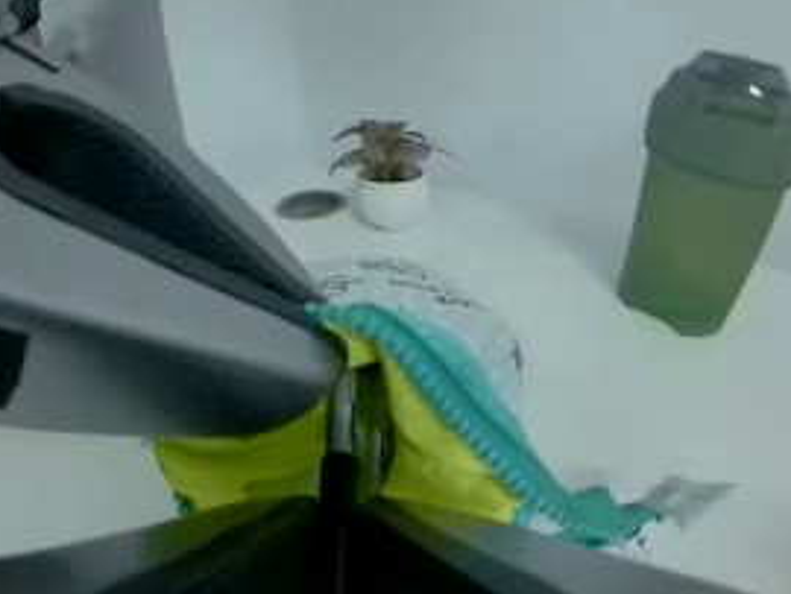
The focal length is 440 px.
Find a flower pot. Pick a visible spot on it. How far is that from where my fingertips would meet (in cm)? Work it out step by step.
Where the fingertips would meet: at (323, 490), depth ≈ 10.7 cm
Flower pot: at (388, 206), depth ≈ 34.1 cm
Ahead = object depth - fingertip depth = 34.1 - 10.7 = 23.4 cm
Right of the fingertips ≈ 3.6 cm
Down from the fingertips ≈ -11.3 cm
Total distance = sqrt(ahead^2 + right^2 + down^2) = sqrt(23.4^2 + 3.6^2 + (-11.3)^2) = 26.2 cm
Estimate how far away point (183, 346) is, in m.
0.065
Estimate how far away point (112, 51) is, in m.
0.473
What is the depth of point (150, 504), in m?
0.165
